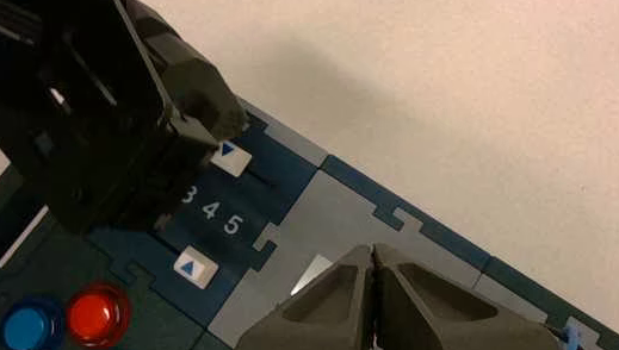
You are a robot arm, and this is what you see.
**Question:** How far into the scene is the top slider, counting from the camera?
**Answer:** ~267 mm

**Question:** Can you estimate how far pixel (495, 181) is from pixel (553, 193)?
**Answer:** ~40 mm

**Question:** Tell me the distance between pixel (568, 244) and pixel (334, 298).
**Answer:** ~280 mm

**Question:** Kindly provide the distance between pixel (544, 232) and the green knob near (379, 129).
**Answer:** No green knob in view

